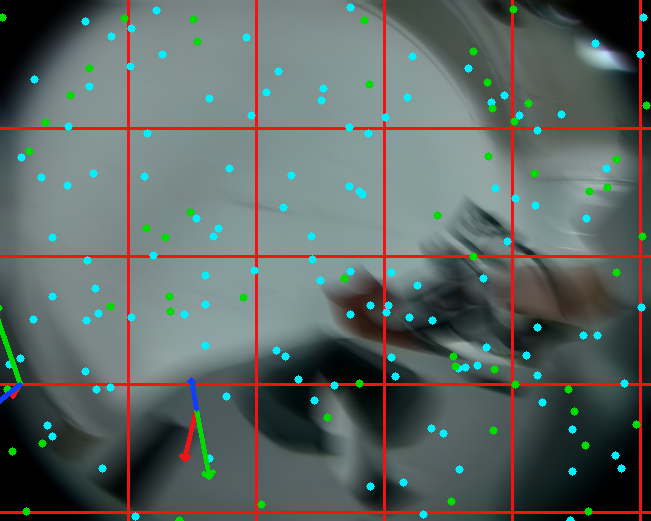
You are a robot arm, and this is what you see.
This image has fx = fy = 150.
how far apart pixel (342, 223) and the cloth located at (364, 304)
15.1 cm
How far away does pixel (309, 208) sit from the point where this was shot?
24.8 cm
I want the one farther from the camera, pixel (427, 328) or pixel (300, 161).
Pixel (300, 161)
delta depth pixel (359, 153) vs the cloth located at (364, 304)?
7.1 cm
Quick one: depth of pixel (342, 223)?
27.4 cm
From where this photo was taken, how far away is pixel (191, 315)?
19.6 cm
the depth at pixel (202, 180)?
17.7 cm
